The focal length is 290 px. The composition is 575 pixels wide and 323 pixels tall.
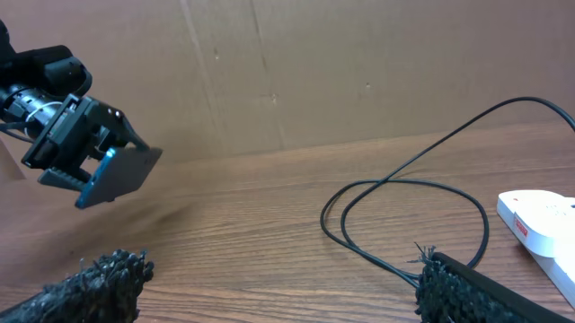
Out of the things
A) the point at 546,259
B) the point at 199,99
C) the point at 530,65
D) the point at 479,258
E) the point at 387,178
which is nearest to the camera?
the point at 546,259

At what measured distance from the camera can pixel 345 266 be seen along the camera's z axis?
12.84 inches

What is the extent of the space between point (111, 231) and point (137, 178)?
0.158 metres

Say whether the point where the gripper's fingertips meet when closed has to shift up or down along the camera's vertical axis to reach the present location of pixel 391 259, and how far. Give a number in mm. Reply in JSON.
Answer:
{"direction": "down", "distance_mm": 75}

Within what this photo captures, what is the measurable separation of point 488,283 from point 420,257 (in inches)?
10.77

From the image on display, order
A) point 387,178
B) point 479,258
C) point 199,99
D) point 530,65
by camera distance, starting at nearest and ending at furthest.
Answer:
point 479,258, point 387,178, point 530,65, point 199,99

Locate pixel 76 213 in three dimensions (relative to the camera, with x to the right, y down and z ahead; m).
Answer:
(-0.425, 0.110, 0.590)

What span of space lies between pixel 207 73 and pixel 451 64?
0.479 metres

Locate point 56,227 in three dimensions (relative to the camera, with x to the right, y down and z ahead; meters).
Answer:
(-0.440, 0.130, 0.556)

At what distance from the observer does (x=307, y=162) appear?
0.579 m

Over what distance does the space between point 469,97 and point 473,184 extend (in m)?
0.218

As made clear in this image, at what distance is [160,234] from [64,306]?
43.6cm

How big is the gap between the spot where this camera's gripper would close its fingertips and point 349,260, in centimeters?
26.2

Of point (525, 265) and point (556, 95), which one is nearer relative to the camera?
point (525, 265)

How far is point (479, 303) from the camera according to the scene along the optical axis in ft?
0.227

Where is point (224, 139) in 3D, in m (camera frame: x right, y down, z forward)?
(-0.142, -0.048, 0.685)

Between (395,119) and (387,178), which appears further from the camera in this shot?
(395,119)

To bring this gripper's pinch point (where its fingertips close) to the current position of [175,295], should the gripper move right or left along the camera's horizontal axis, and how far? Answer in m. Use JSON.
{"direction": "left", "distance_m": 0.128}

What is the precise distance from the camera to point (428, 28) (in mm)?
507

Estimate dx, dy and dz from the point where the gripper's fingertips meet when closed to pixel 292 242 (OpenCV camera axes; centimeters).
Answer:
(1.0, 7.3, 28.5)

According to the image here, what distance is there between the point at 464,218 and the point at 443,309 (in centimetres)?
32.1

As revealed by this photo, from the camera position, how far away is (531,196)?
12.80 inches

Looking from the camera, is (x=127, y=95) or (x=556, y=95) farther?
(x=127, y=95)

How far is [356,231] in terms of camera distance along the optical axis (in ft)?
1.226

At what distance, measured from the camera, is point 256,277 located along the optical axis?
1.111 feet

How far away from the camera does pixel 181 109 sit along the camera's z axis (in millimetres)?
673

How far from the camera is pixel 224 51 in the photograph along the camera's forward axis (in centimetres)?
59.8
